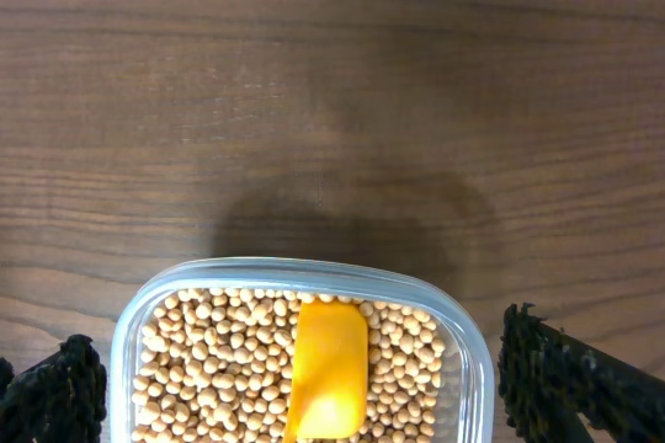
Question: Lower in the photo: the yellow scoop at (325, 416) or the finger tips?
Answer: the yellow scoop at (325, 416)

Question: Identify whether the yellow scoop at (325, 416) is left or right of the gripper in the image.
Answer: right

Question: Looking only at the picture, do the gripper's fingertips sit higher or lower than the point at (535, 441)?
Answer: higher

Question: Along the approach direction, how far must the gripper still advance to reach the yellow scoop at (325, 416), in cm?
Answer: 4.2 cm

